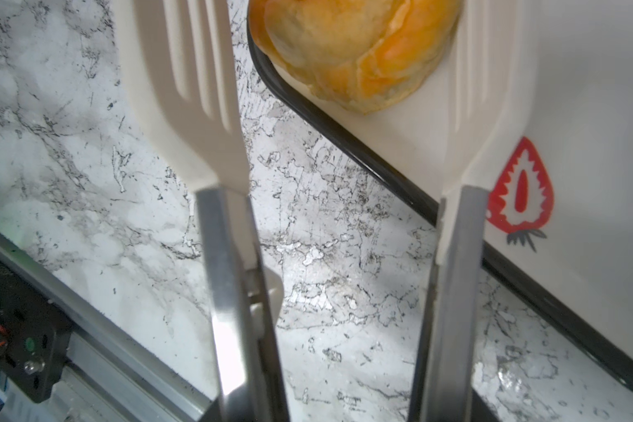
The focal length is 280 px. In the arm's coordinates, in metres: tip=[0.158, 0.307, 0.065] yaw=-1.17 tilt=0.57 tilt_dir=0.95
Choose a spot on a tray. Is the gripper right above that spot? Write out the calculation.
Tray: at (395, 141)
Spot straight below the gripper: (380, 307)
Error right in the image ~ 0.009 m
Error up in the image ~ 0.080 m
Image right, in the arm's axes = (cos(yaw), sin(yaw)) = (cos(-1.17), sin(-1.17)) = (0.390, -0.921)
Image up, in the arm's axes = (-sin(yaw), cos(yaw)) = (0.921, 0.390)
Move = error right * image right + error up * image up = 0.009 * (0.390, -0.921) + 0.080 * (0.921, 0.390) = (0.077, 0.023) m
Goal = tip + move = (0.158, 0.307) + (0.077, 0.023) = (0.235, 0.330) m
Length of the move = sqrt(0.077**2 + 0.023**2) = 0.080 m
Lined up (within 0.02 m)? 0.080 >= 0.02, so no
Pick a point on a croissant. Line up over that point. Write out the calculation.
Croissant: at (353, 25)
Spot straight below the gripper: (380, 307)
Error right in the image ~ 0.004 m
Error up in the image ~ 0.106 m
Image right, in the arm's axes = (cos(yaw), sin(yaw)) = (cos(-1.17), sin(-1.17)) = (0.390, -0.921)
Image up, in the arm's axes = (-sin(yaw), cos(yaw)) = (0.921, 0.390)
Move = error right * image right + error up * image up = 0.004 * (0.390, -0.921) + 0.106 * (0.921, 0.390) = (0.099, 0.038) m
Goal = tip + move = (0.158, 0.307) + (0.099, 0.038) = (0.257, 0.345) m
Length of the move = sqrt(0.099**2 + 0.038**2) = 0.106 m
Lined up before moving (within 0.02 m)? 0.106 >= 0.02, so no
